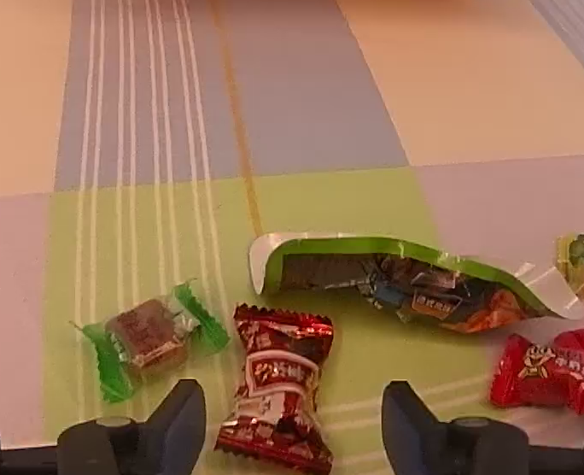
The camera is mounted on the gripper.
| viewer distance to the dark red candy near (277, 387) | 17.9 cm. |
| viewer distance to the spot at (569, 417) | 20.4 cm. |
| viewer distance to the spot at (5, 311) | 19.7 cm. |
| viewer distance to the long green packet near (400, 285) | 20.1 cm. |
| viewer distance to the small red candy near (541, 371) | 19.7 cm. |
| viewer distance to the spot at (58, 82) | 26.9 cm. |
